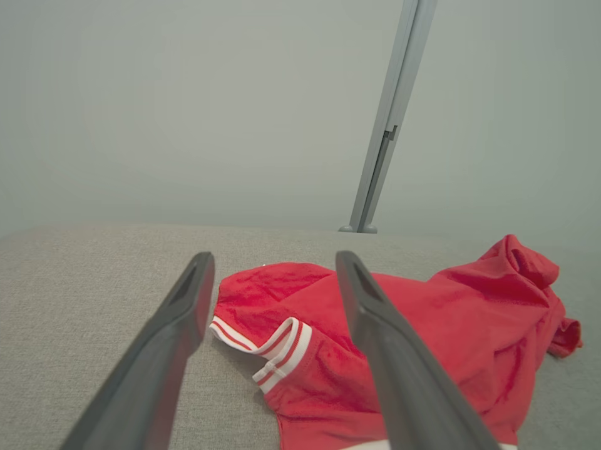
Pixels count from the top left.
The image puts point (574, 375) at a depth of 29 cm.
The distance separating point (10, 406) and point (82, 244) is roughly 23 cm.
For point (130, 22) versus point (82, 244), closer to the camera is point (82, 244).
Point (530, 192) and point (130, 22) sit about 106 cm from each other.
